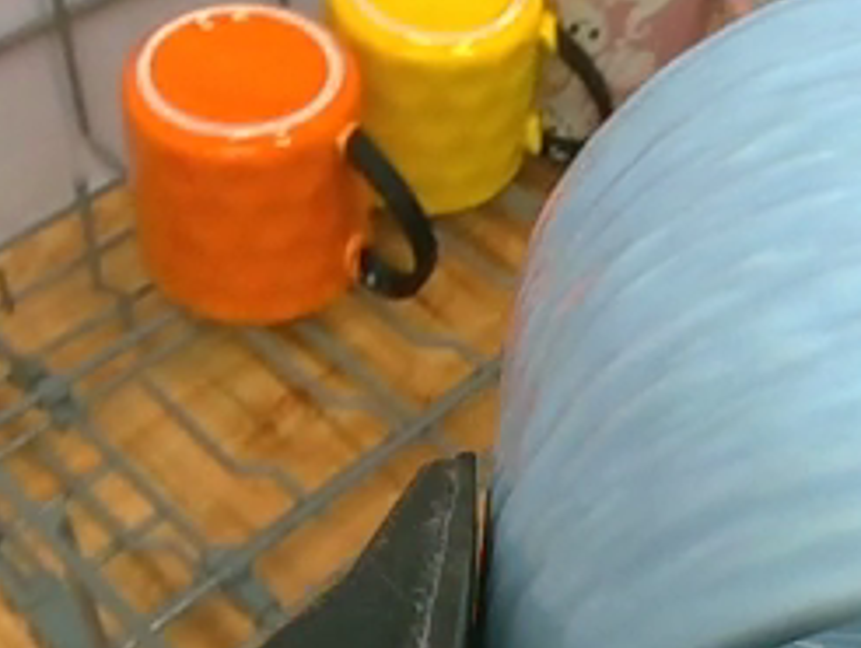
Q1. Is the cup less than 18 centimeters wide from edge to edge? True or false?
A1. true

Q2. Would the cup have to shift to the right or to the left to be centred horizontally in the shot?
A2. right

